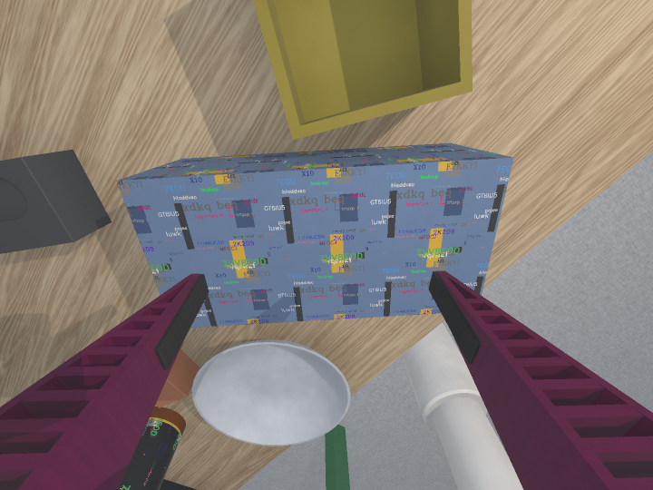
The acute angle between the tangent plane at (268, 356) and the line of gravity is 90 deg.
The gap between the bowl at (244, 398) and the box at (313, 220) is 6.7 cm.
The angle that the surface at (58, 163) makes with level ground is 90 deg.
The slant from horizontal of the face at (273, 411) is 32 deg.
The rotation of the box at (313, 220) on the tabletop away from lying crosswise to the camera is 3 deg.
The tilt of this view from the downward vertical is 26 deg.
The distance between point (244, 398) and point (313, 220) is 31.0 cm.
